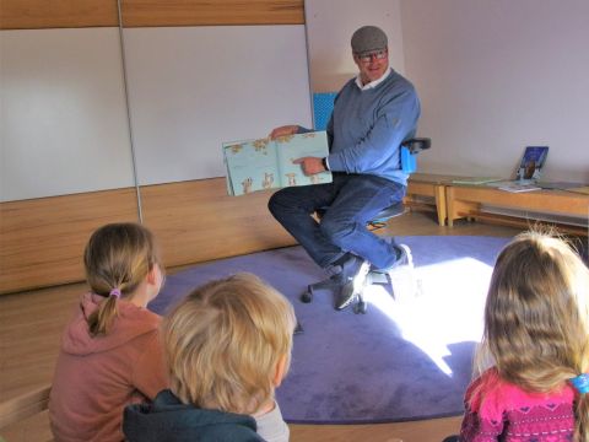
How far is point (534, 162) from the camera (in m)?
5.406
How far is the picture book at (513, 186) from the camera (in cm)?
521.5
